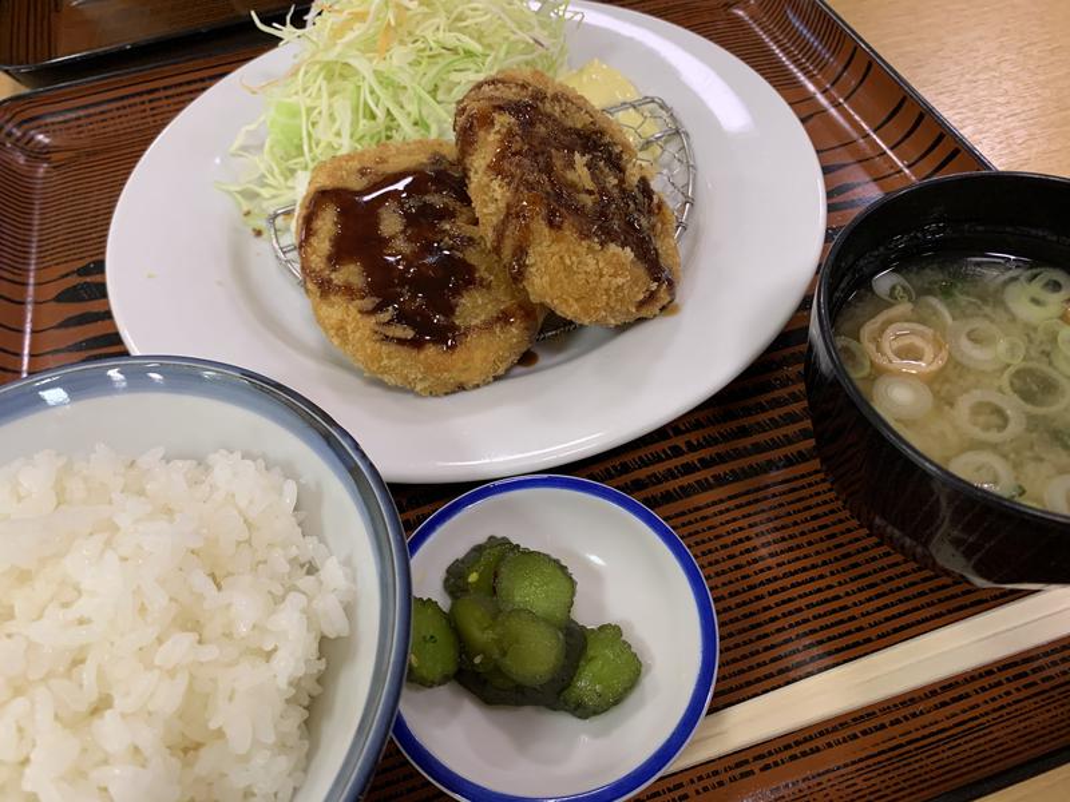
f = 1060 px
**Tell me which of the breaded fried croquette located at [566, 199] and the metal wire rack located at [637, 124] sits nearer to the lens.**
the breaded fried croquette

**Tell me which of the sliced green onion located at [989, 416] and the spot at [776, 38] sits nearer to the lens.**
the sliced green onion located at [989, 416]

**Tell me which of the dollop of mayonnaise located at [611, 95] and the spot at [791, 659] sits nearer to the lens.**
the spot at [791, 659]

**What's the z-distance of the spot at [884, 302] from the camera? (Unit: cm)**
25.9 centimeters

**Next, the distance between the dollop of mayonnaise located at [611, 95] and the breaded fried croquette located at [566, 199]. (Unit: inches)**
4.0 inches

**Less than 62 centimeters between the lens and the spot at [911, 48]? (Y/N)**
Y

